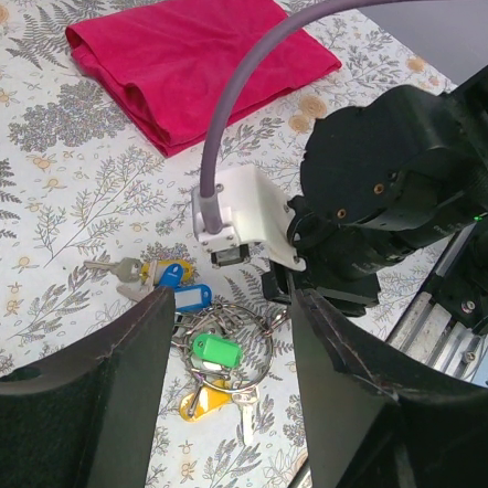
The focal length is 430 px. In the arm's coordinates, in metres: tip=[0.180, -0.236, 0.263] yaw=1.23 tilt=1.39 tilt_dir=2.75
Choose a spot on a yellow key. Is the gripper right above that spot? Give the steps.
Yellow key: pixel (212, 400)
Spot straight below the gripper: (162, 405)
Offset right in the picture ~ 0.043 m
Offset up in the picture ~ 0.006 m
Picture right, in the arm's axes = (cos(yaw), sin(yaw)) = (cos(1.23), sin(1.23)) = (0.334, 0.942)
Picture up, in the arm's axes = (-sin(yaw), cos(yaw)) = (-0.942, 0.334)
Move = offset right * picture right + offset up * picture up = 0.043 * (0.334, 0.942) + 0.006 * (-0.942, 0.334) = (0.009, 0.043) m
Target = tip + move = (0.180, -0.236) + (0.009, 0.043) = (0.189, -0.193) m
Distance to move = sqrt(0.009**2 + 0.043**2) = 0.044 m
Lined up (within 0.02 m)? 0.044 >= 0.02, so no
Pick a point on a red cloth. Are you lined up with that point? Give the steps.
Red cloth: pixel (166, 57)
Spot straight below the gripper: (162, 405)
Offset right in the picture ~ -0.032 m
Offset up in the picture ~ 0.387 m
Picture right, in the arm's axes = (cos(yaw), sin(yaw)) = (cos(1.23), sin(1.23)) = (0.334, 0.942)
Picture up, in the arm's axes = (-sin(yaw), cos(yaw)) = (-0.942, 0.334)
Move = offset right * picture right + offset up * picture up = -0.032 * (0.334, 0.942) + 0.387 * (-0.942, 0.334) = (-0.375, 0.099) m
Target = tip + move = (0.180, -0.236) + (-0.375, 0.099) = (-0.195, -0.137) m
Distance to move = sqrt((-0.375)**2 + 0.099**2) = 0.388 m
Lined up (within 0.02 m)? 0.388 >= 0.02, so no
